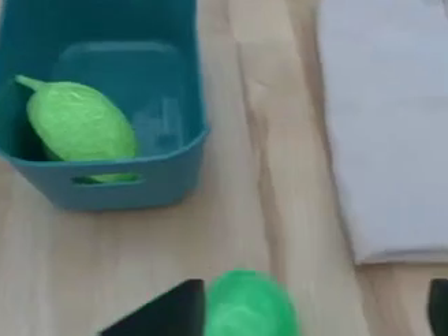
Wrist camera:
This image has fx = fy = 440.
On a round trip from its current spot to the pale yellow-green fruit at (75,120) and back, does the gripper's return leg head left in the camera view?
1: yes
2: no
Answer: 2: no
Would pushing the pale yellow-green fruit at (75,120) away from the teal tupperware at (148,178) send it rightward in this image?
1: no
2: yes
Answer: 1: no
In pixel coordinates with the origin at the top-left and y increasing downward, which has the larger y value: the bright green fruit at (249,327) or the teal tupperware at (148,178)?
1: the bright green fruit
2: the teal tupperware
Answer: 1: the bright green fruit
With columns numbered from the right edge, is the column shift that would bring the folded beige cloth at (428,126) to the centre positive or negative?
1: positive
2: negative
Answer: 1: positive
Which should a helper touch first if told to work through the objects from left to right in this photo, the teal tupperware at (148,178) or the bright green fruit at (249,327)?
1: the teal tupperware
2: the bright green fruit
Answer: 1: the teal tupperware
